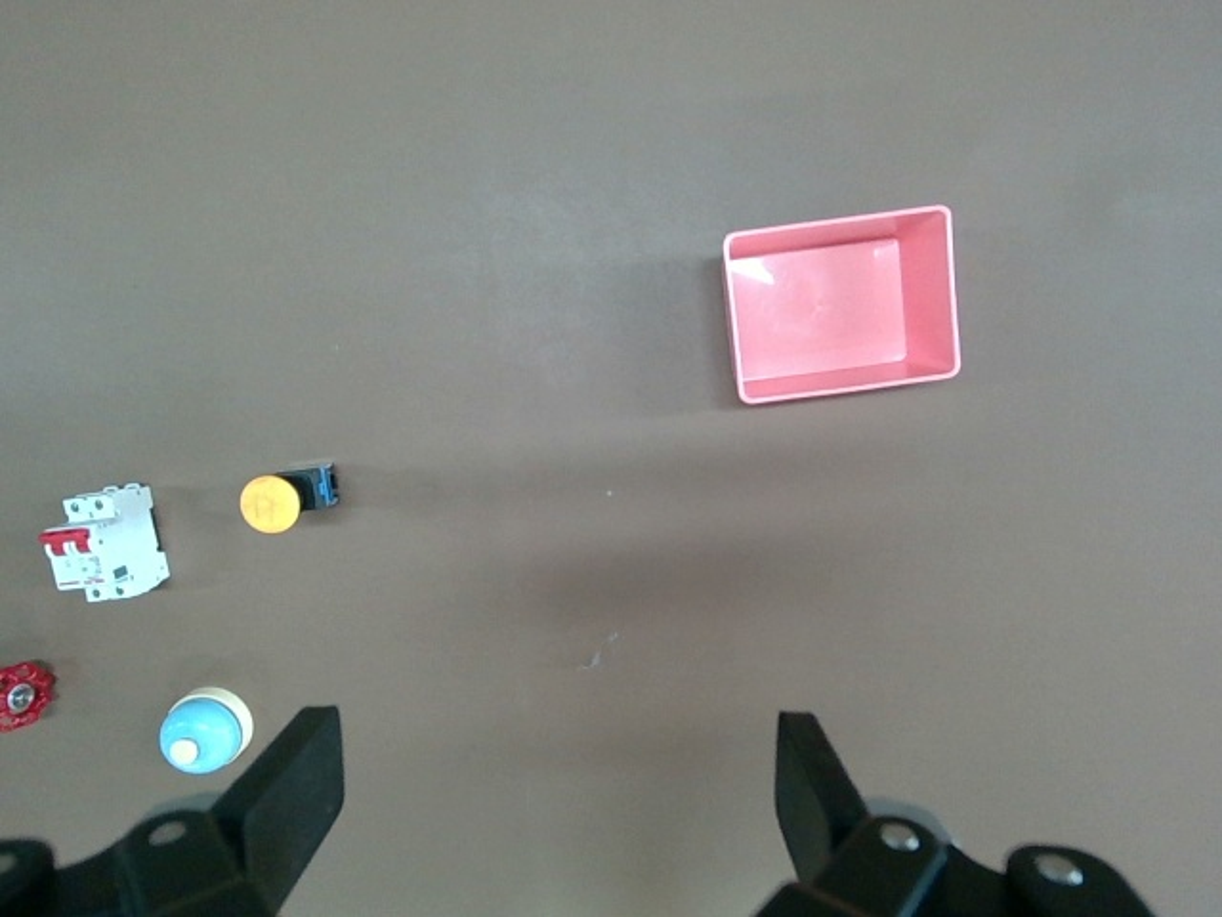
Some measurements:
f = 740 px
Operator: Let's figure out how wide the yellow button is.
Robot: 4.0cm
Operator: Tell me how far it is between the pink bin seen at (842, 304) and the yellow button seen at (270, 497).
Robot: 41.9cm
